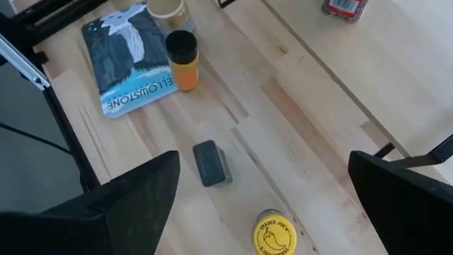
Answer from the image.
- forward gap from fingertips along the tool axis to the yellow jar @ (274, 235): 11.3 cm
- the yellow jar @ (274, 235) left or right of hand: right
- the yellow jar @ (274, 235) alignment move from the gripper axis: right by 2.3 cm, down by 15.9 cm
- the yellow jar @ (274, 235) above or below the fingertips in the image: below
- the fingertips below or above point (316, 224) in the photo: above
